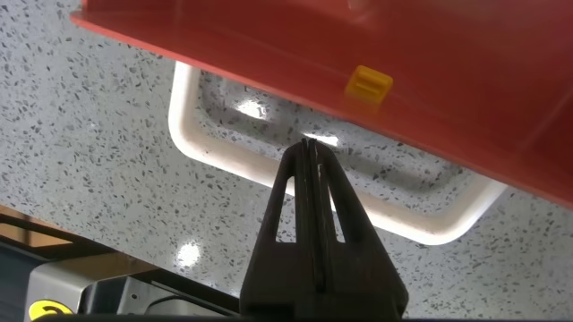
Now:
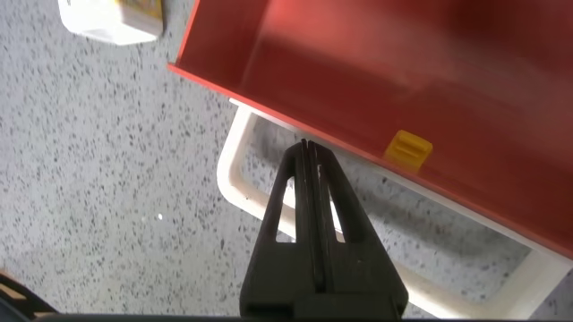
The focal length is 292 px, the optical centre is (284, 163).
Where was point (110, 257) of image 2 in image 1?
[49, 117]
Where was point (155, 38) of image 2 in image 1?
out of view
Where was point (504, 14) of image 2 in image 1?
out of view
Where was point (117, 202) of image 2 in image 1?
[36, 29]
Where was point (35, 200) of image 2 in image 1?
out of view
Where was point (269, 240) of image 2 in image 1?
on the gripper
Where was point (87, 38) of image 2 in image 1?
out of view
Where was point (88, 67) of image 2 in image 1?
out of view
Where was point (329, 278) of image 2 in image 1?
on the gripper
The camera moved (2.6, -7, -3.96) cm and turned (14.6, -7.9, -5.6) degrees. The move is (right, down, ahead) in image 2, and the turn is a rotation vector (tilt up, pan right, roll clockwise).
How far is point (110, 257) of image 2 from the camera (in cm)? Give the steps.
Same point in image 1: (49, 117)
Lens distortion: small
With the camera's turn undone = (49, 117) rotated by (-14.6, 7.9, 5.6) degrees = (113, 174)
Disparity in y = 174 − 257 = -83 px
Pixels from centre = 174 − 163 = 11 px
Depth = (focal length × move down − pixels from centre × move ahead) / disparity = (292 × (-7) − 11 × (-3.96)) / (-83) = (-2044 − (-43.56)) / (-83) = -2000.44 / (-83) = 24.1 cm
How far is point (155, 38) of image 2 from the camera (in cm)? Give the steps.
Same point in image 1: out of view, so can't triangulate
Estimated depth ≈ 18.6 cm
